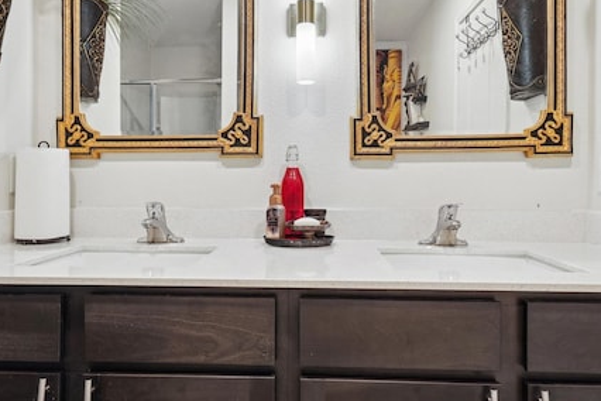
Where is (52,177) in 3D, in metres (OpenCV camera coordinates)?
(-0.81, -0.08, 1.44)

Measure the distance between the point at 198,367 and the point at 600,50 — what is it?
1.56 meters

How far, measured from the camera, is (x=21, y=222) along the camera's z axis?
1.43 metres

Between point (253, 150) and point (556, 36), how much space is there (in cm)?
112

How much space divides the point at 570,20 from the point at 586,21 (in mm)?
52

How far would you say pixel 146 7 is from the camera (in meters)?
1.54

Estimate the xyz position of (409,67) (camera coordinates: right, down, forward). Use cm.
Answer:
(38, -47, 149)

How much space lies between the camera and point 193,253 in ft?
4.72

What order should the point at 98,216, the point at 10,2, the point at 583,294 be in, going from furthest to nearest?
the point at 98,216 → the point at 10,2 → the point at 583,294

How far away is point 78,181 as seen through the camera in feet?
5.31

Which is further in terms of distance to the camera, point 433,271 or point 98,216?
point 98,216

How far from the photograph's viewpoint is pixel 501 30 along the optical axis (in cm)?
145

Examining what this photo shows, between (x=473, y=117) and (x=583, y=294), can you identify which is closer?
(x=583, y=294)

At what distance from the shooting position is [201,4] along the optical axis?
1.53 meters

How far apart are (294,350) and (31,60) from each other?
1410mm

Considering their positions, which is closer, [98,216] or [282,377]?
[282,377]

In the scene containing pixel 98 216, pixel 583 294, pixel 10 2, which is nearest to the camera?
pixel 583 294

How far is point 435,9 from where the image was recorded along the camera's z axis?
146 cm

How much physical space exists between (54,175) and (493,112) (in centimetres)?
150

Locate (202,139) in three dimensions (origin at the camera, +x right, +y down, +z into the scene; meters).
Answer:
(-0.35, -0.22, 1.57)

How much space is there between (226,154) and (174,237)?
13.3 inches

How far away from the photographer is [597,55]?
4.69 feet

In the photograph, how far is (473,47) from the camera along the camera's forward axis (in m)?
1.45
